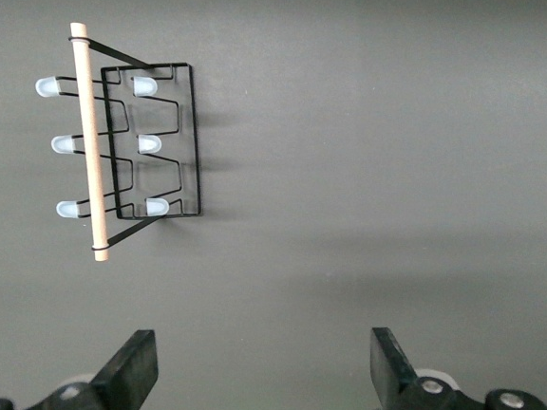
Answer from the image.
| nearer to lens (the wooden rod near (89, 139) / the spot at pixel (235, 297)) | the wooden rod near (89, 139) |
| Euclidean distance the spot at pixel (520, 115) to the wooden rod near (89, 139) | 56.8 centimeters |
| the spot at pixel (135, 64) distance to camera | 52.6 centimeters |
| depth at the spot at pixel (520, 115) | 52.4 centimeters |
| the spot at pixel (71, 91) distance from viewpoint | 56.4 centimeters |
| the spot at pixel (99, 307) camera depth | 62.1 centimeters |
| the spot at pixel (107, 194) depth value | 58.6 centimeters |
